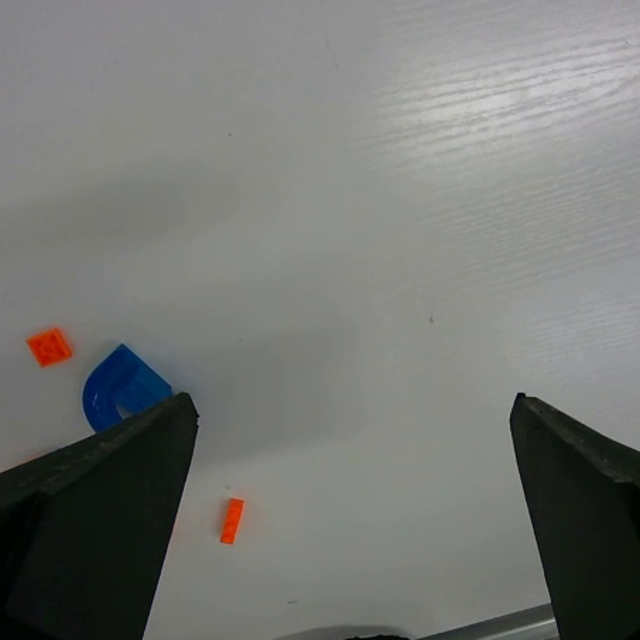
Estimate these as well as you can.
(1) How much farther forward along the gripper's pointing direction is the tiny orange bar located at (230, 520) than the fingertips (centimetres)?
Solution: 4.0 centimetres
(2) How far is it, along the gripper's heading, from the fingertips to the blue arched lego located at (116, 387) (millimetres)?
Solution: 76 millimetres
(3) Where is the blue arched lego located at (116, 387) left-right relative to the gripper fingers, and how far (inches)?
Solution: 4.8 inches left
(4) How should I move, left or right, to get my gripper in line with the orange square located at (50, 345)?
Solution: left
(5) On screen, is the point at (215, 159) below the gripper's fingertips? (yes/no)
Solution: no
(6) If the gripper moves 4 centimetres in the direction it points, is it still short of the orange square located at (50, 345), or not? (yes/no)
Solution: yes
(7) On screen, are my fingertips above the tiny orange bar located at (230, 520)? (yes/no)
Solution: yes
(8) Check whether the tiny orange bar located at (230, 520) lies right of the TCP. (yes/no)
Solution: no
